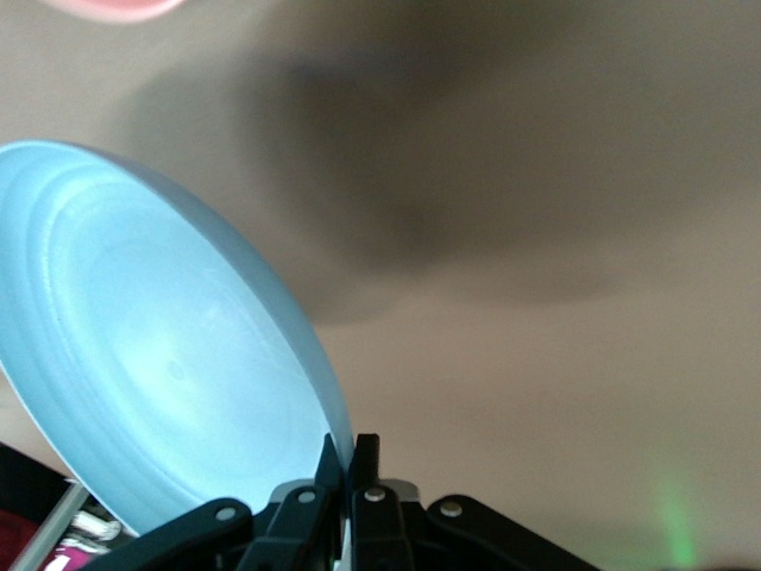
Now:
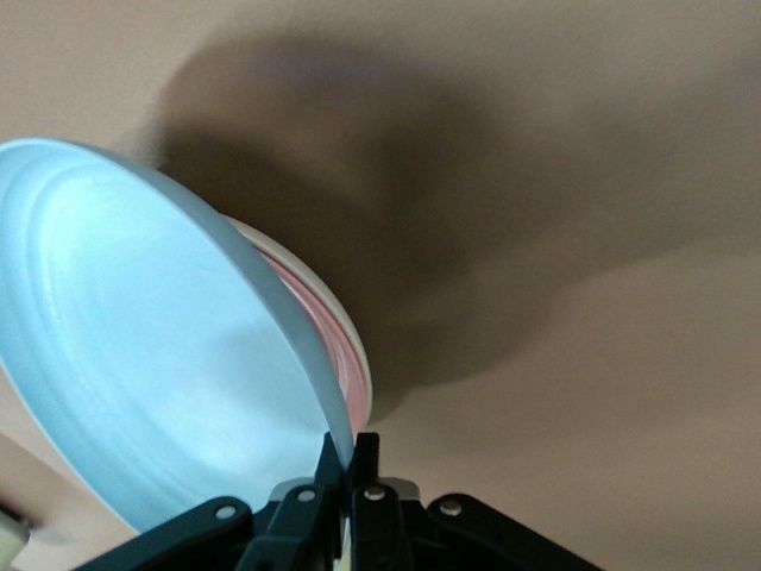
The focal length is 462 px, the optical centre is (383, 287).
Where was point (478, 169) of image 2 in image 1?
hidden
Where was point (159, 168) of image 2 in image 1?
hidden
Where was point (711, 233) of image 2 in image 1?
hidden
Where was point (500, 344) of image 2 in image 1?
hidden
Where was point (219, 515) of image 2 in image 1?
on the gripper
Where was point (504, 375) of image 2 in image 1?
hidden
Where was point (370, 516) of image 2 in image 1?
on the gripper
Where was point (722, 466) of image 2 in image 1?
hidden
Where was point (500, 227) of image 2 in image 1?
hidden
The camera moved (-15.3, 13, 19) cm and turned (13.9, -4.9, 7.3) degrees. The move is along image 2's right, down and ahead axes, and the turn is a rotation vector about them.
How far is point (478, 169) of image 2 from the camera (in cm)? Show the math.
In image 1: hidden, so can't triangulate
Depth by eye ≈ 17.6 cm
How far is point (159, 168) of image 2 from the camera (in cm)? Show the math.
In image 1: hidden, so can't triangulate
Depth by eye ≈ 21.8 cm
